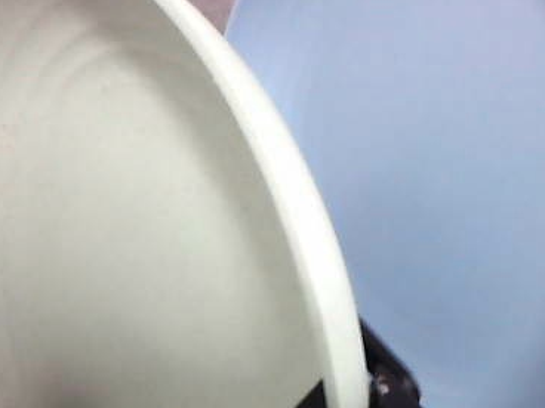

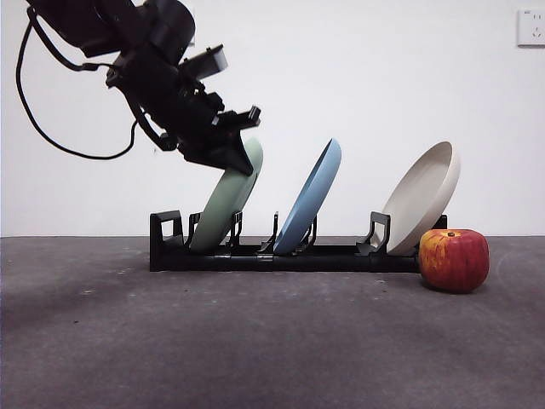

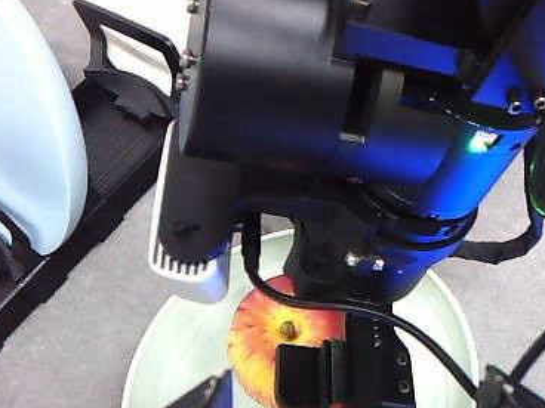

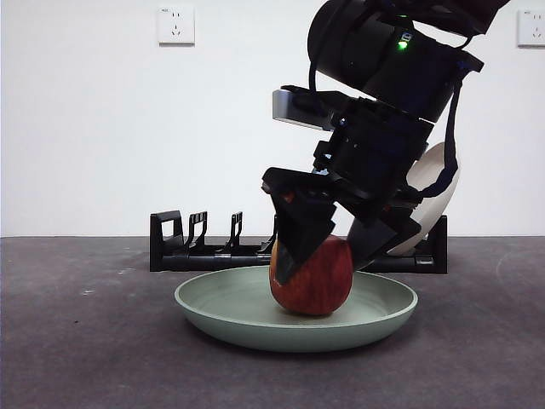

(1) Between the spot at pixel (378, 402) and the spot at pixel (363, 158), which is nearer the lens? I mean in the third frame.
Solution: spot at pixel (363, 158)
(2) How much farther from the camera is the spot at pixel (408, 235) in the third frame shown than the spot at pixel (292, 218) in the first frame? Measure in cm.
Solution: 12.8
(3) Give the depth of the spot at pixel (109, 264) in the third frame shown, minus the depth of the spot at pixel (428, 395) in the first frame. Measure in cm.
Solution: 24.8
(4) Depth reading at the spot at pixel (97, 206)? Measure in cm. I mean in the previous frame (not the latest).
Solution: 47.8
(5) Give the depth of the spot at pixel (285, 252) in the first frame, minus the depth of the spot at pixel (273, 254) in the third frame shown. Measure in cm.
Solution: -29.3
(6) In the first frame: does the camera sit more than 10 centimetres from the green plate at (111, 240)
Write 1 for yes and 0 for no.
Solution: 1
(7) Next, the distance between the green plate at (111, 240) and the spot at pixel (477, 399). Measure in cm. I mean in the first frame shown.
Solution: 12.4
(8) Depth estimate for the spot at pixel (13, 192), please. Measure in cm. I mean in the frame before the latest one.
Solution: 49.3
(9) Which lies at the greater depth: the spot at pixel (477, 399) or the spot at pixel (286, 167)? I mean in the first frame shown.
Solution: spot at pixel (477, 399)
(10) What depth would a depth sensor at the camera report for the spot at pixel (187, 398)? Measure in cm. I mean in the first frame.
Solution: 17.8
